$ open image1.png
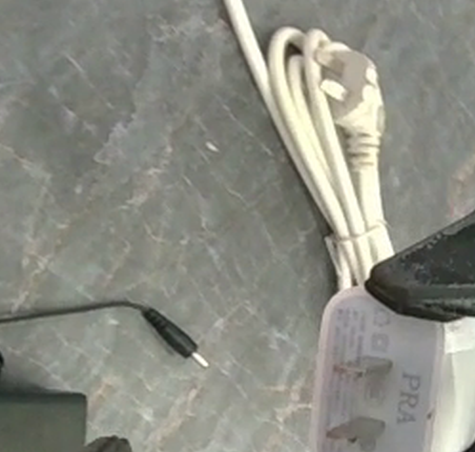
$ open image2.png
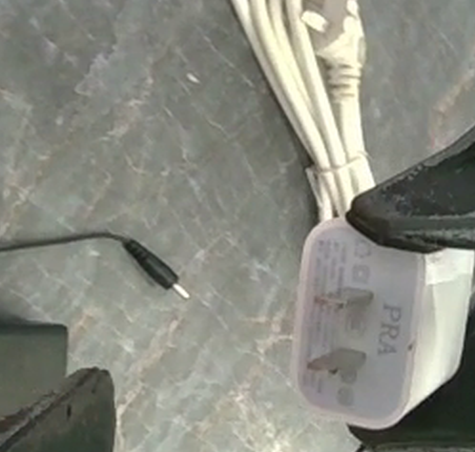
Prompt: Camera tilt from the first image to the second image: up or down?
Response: down

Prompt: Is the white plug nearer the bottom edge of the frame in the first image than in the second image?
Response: yes

